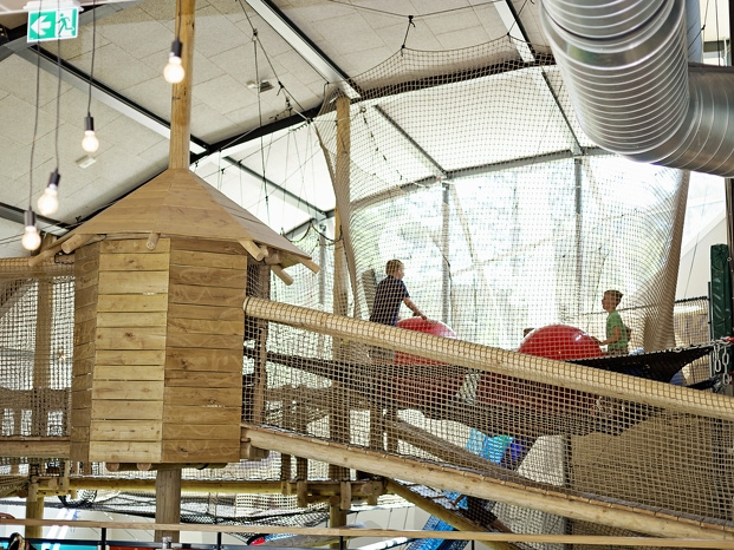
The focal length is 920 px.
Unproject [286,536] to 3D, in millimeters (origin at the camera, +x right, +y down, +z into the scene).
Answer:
(-904, 2946, 10417)

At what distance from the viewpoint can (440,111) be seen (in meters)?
9.24

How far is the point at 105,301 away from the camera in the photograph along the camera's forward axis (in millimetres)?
5118

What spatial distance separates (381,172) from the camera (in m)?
8.62

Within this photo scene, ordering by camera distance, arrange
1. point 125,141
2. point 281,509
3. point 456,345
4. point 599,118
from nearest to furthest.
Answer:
point 599,118 < point 456,345 < point 281,509 < point 125,141

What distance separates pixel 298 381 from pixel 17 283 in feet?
6.10

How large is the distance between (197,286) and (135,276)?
0.35 meters

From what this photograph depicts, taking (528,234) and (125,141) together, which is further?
(125,141)

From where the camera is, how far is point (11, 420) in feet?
18.7

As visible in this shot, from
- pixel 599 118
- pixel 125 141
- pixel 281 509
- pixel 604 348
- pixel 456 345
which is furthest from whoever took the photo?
pixel 125 141

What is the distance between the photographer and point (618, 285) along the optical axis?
663 centimetres

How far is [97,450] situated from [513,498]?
7.34ft

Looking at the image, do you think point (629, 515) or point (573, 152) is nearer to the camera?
point (629, 515)

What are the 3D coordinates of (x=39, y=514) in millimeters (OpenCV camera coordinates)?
(-3297, 2410, 9349)

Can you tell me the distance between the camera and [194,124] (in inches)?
427

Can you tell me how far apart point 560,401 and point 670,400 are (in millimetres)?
682

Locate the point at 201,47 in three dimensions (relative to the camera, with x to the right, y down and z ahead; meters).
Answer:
(-1.65, -2.27, 9.24)

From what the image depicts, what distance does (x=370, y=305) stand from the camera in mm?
7254

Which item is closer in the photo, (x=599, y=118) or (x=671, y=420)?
(x=599, y=118)

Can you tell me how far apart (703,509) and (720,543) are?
80 centimetres

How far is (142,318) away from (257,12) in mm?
4678

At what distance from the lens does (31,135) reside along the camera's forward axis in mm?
10017

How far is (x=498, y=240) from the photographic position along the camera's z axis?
24.0 ft
